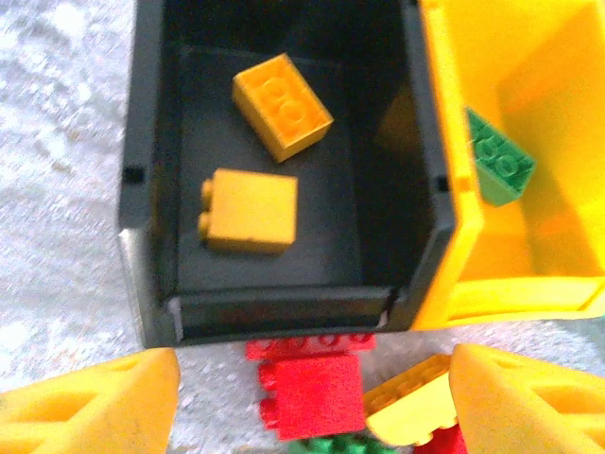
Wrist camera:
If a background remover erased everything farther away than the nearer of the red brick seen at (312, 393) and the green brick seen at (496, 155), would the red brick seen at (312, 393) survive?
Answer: yes
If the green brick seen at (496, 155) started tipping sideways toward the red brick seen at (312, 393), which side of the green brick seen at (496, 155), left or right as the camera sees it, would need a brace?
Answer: left
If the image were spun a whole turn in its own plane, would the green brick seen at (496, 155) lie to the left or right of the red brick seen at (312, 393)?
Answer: right
